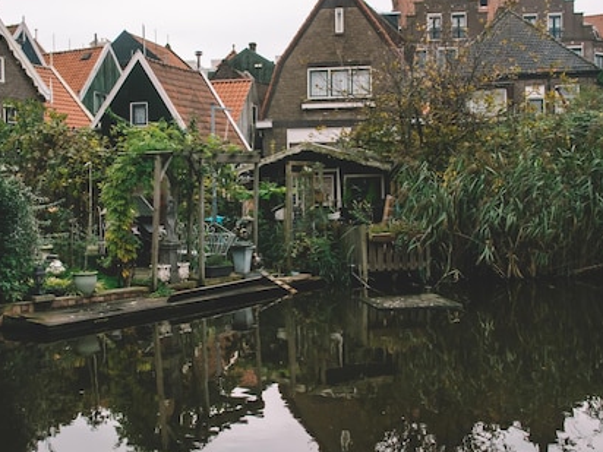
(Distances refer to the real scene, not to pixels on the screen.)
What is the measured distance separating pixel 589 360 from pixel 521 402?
2212 millimetres

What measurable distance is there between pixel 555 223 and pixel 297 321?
717 cm

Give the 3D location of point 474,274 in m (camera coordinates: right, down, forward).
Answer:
(3.82, 1.07, 17.94)

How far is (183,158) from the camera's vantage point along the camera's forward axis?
47.6ft

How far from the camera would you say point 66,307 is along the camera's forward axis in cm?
1210

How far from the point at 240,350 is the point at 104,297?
3.58 m

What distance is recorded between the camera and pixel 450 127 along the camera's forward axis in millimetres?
19920

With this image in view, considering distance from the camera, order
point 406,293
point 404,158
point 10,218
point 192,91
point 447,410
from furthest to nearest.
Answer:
point 192,91 → point 404,158 → point 406,293 → point 10,218 → point 447,410

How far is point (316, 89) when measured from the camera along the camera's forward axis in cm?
3232

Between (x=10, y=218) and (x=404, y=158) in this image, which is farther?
(x=404, y=158)

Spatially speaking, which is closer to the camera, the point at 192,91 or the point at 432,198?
the point at 432,198

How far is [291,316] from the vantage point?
13.1 meters

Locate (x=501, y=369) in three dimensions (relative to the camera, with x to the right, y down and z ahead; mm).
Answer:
(2147, 1545, 8765)

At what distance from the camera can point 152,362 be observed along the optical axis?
30.6ft

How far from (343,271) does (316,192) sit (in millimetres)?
3113

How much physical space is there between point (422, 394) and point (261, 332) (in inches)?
165

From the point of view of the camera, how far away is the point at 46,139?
55.5 feet

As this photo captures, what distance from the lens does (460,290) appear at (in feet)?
53.7

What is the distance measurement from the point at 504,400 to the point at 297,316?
5.94 m

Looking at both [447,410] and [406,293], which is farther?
[406,293]

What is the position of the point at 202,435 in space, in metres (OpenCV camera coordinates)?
(-0.82, 1.74, 6.64)

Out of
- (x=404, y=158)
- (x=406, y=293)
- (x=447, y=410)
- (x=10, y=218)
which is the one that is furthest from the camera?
(x=404, y=158)

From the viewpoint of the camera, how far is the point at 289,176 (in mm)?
18390
